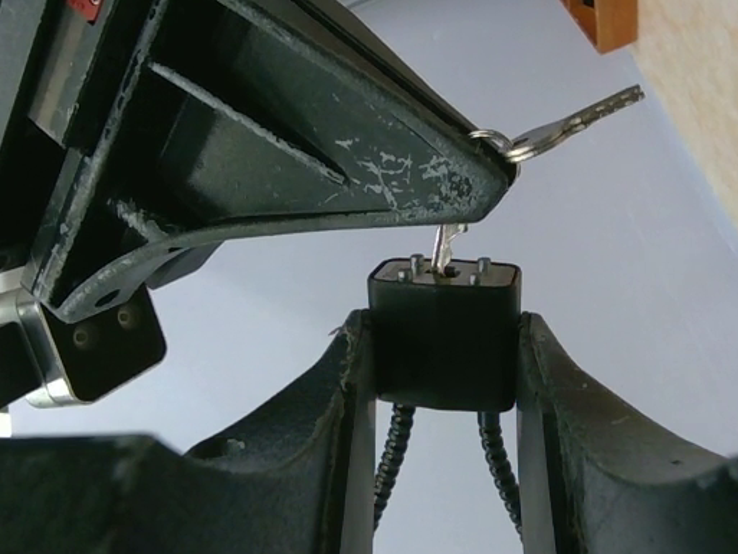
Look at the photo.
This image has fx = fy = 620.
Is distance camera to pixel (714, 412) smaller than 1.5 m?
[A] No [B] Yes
B
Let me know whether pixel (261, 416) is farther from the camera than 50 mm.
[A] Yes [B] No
A
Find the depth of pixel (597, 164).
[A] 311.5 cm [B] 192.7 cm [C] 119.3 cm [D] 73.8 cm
D
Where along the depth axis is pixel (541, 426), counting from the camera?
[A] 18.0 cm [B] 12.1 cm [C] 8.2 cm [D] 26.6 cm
C
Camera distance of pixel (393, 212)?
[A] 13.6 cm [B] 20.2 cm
A
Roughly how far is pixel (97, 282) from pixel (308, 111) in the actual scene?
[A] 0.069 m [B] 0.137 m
A
